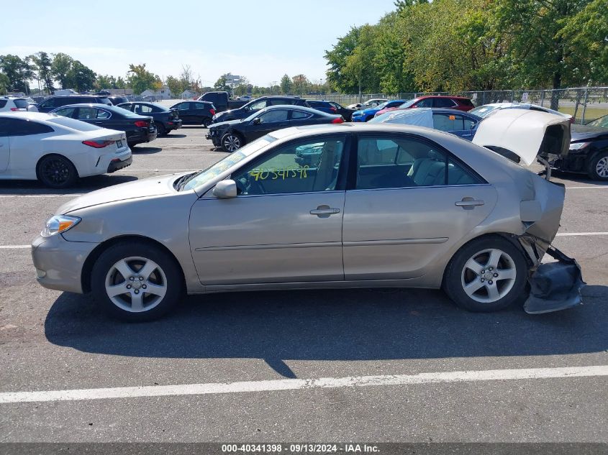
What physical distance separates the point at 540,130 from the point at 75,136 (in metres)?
8.89

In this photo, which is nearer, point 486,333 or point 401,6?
point 486,333

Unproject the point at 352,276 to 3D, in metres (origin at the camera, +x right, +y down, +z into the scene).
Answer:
(0.42, 0.42, 4.49)

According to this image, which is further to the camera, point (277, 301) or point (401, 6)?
point (401, 6)

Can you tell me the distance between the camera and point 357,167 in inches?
178

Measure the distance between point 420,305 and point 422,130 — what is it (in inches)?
62.9

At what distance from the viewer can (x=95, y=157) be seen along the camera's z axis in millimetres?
10445

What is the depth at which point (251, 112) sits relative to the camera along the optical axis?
72.7ft

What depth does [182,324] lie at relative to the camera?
14.7 feet

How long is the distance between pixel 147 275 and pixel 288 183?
4.67 ft

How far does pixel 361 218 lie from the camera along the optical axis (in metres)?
4.37

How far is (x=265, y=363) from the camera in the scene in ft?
12.6

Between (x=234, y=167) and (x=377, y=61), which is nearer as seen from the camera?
(x=234, y=167)

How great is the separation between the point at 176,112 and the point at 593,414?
83.0ft

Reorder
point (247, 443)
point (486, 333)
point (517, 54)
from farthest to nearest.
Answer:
point (517, 54) → point (486, 333) → point (247, 443)

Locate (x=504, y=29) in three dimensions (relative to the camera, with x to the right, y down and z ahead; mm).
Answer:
(9845, -9738, 25891)

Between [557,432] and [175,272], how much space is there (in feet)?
9.86

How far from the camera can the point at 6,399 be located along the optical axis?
134 inches

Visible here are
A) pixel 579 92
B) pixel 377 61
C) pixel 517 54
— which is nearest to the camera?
pixel 579 92

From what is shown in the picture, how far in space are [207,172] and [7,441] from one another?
2.73 meters

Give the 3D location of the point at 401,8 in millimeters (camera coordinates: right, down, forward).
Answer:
(11079, -25030, 60000)

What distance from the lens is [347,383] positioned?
11.7 feet

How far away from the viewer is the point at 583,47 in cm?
2266
